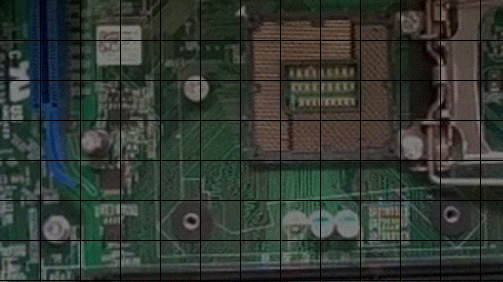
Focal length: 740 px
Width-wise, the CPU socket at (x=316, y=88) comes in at 41 millimetres.
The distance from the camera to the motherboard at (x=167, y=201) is 212 millimetres.
